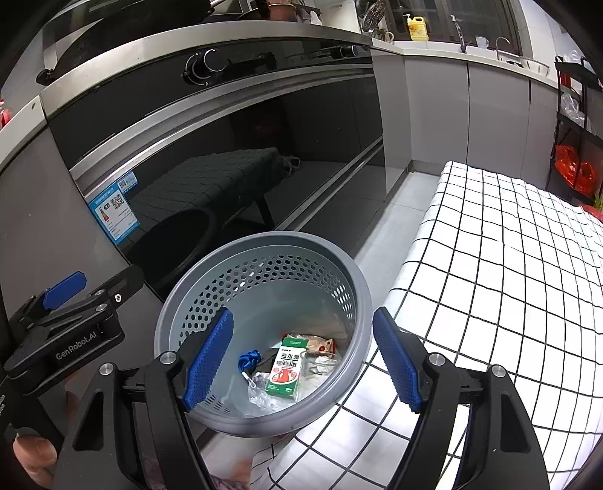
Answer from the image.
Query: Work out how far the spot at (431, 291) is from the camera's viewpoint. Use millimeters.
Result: about 229 millimeters
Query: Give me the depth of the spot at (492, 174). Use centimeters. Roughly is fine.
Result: about 37 centimeters
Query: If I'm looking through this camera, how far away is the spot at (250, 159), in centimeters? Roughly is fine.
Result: about 36 centimeters
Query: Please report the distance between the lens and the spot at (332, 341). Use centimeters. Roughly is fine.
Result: about 43 centimeters
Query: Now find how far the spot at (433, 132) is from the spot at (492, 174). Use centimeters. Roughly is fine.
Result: about 88 centimeters
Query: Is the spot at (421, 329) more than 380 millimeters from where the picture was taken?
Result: no
